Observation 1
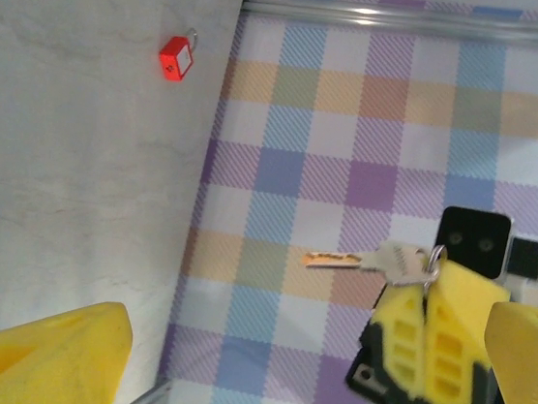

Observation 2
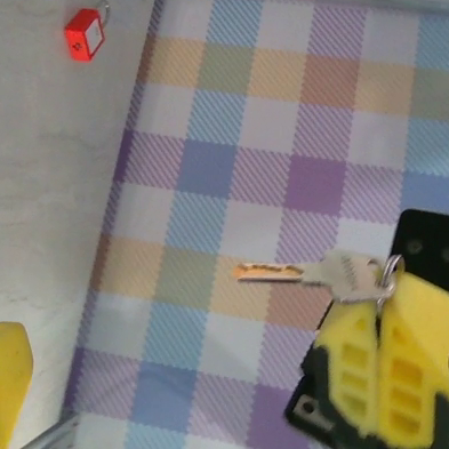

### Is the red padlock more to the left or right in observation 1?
left

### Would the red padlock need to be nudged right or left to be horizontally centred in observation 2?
right

